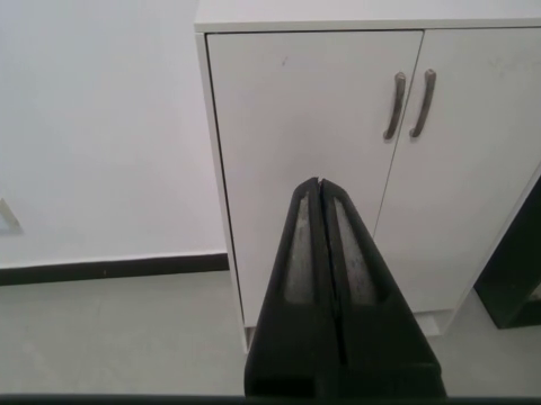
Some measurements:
Q: How far is point [437, 162] from where the picture was taken?
A: It's 0.601 m away.
Q: Work out how far point [437, 162] is from point [6, 107].
A: approx 0.886 m
Q: Distance from camera: which is greater, point [444, 212] or point [83, 140]?
A: point [83, 140]
Q: Tell me the distance between the camera and point [123, 187].
A: It's about 0.974 m away.
Q: What distance separates point [227, 201] from the camera?
A: 0.605 m or so.
